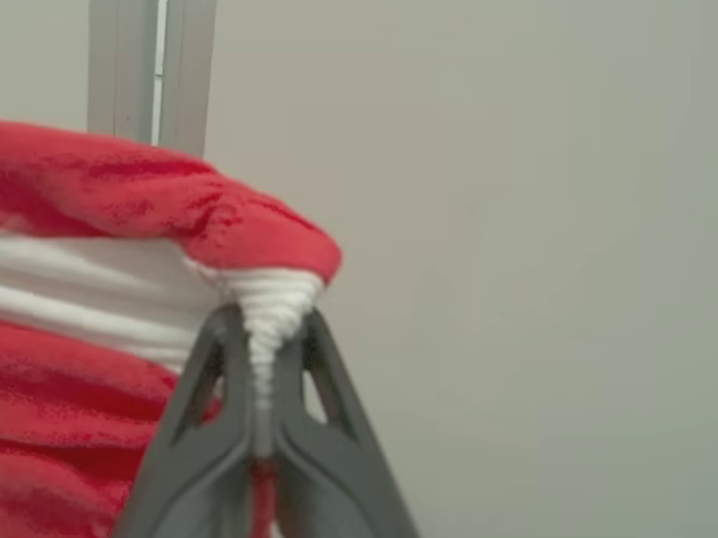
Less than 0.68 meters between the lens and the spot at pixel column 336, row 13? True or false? True.
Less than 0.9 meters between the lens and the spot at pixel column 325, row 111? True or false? True.
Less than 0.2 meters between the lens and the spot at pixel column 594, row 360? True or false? False.
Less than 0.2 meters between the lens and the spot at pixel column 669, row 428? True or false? False.
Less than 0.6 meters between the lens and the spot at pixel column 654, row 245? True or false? True.
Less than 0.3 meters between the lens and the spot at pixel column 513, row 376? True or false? False.
